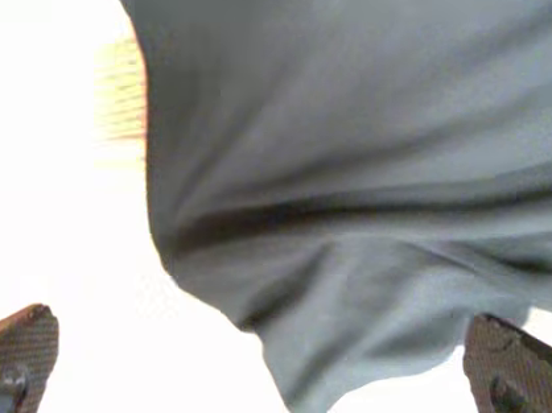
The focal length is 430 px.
Q: Say whether the arm needs to shift left or right to align with the shirt near (408, 136).
A: right
Q: How deep is the shirt near (408, 136) relative to the fingertips, in the gripper's pointing direction? Measure in millimeters. Say it as you would aloud.
A: one hundred sixteen millimetres
